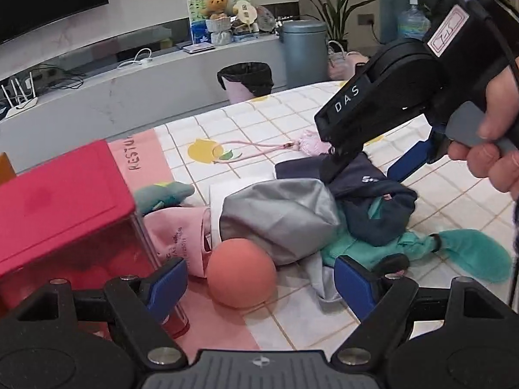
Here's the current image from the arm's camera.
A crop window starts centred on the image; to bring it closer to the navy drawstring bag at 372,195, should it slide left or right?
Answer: right
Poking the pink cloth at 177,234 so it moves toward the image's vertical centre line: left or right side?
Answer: left
